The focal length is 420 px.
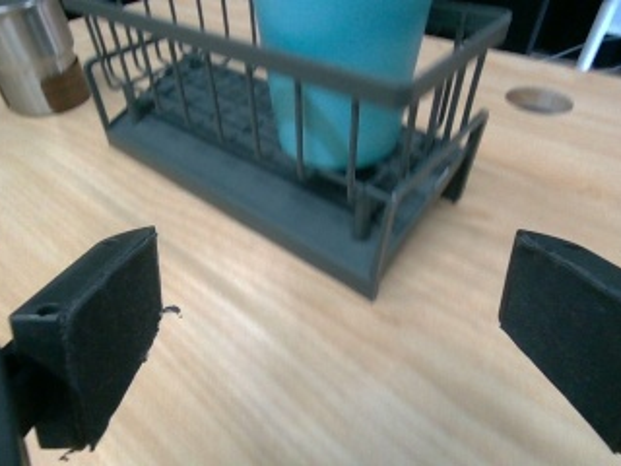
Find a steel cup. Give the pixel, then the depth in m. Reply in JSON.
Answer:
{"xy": [24, 53], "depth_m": 0.306}

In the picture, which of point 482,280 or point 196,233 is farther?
point 196,233

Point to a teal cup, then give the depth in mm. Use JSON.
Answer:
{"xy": [344, 32], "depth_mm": 151}

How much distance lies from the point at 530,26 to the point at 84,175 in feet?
5.285

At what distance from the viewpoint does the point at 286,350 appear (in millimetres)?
179

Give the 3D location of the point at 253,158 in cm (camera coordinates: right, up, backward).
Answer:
(-3.4, 4.4, -24.6)

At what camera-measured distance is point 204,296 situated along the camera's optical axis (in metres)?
0.201

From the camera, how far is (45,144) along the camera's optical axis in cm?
30.7

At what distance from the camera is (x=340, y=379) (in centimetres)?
16.9

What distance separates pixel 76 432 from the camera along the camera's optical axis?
0.063m

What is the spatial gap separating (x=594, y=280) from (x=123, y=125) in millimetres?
297

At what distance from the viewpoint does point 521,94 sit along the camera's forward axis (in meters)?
0.358

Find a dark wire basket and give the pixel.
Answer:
(305, 208)

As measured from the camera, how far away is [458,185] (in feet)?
0.800

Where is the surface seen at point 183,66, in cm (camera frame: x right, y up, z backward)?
(-9.7, 12.6, -31.5)

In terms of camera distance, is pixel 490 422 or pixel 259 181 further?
pixel 259 181

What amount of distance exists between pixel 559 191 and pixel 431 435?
17.9cm

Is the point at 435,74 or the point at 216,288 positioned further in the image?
the point at 216,288

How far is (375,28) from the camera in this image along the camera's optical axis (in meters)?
0.151

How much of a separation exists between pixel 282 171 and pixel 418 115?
14.2 cm
